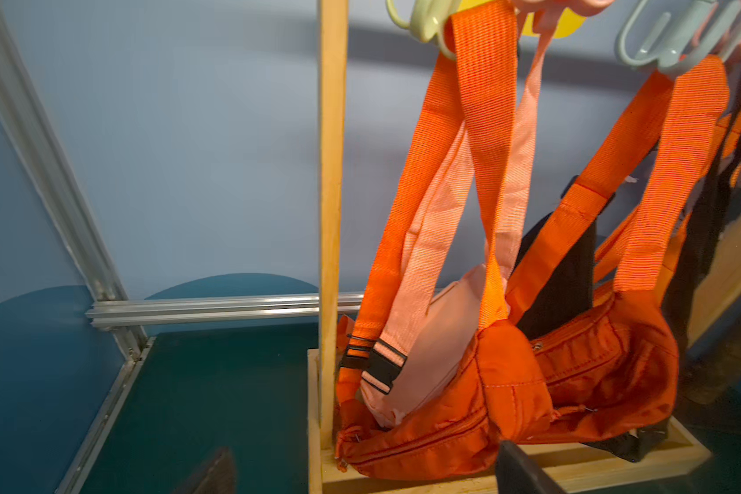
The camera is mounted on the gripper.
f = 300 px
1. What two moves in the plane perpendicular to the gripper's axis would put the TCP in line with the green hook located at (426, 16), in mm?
Right 39 mm, up 141 mm
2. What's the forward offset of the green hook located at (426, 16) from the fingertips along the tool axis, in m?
0.174 m
